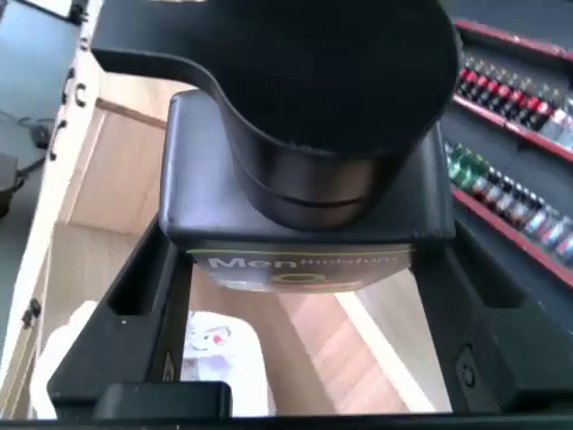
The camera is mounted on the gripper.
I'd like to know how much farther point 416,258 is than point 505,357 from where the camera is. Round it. approx. 3 centimeters
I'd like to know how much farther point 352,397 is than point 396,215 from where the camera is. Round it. approx. 57 centimeters
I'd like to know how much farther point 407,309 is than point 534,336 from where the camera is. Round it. approx. 51 centimeters
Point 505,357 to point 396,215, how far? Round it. approx. 3 centimeters
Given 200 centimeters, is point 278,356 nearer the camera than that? yep
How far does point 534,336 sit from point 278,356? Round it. approx. 73 centimeters
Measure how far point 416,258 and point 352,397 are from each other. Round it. approx. 64 centimeters
